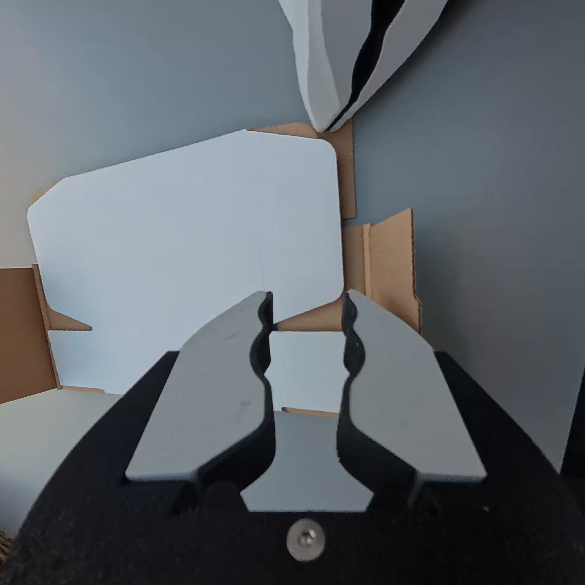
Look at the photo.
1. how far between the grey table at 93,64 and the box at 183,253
About 133 millimeters.
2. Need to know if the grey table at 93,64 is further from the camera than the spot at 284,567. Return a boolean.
True
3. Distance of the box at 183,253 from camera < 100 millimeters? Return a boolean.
False
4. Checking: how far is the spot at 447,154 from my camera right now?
It's about 144 millimeters away.
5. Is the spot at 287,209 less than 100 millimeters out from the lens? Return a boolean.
False
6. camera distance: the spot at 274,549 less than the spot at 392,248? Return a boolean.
True
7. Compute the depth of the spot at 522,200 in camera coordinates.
Close to 132 millimeters.
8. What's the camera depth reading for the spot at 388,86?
That's 152 millimeters.
